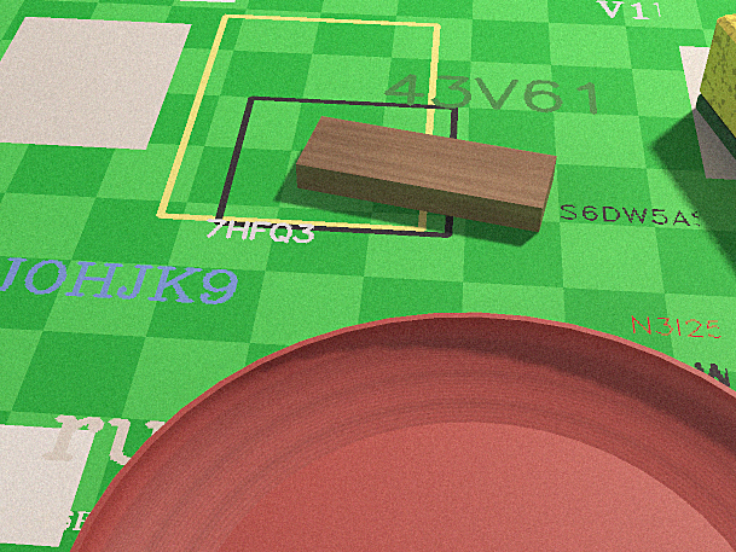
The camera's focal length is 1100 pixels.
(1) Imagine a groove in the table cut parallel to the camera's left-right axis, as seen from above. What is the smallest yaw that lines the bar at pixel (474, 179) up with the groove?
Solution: 16°
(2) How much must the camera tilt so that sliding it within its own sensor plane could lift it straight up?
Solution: 44°
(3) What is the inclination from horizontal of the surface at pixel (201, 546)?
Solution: 17°
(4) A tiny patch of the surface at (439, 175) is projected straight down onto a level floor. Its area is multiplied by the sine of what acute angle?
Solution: 90°
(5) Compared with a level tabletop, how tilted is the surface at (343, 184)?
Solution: 90°
